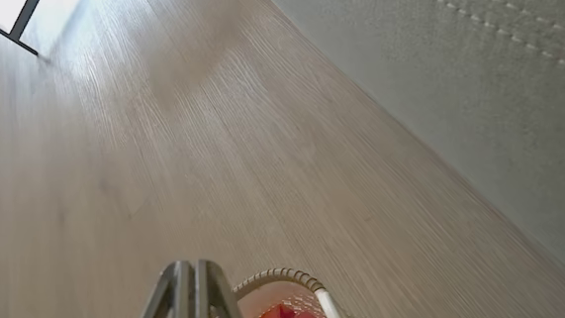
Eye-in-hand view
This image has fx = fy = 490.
Operator: Range to the surface at (x=88, y=186), in mm?
Robot: ~1057 mm
Operator: Which one is deeper in the image, the surface at (x=405, y=57) or the surface at (x=267, y=107)?
Robot: the surface at (x=267, y=107)
Operator: The surface at (x=20, y=202) is less than 570 mm from camera, true?
Robot: no
Operator: What is the distance between the camera and the surface at (x=292, y=91), in mm?
Robot: ~752 mm
Operator: Give me the range from the camera to the surface at (x=1, y=190). [mm]
Robot: ~1429 mm
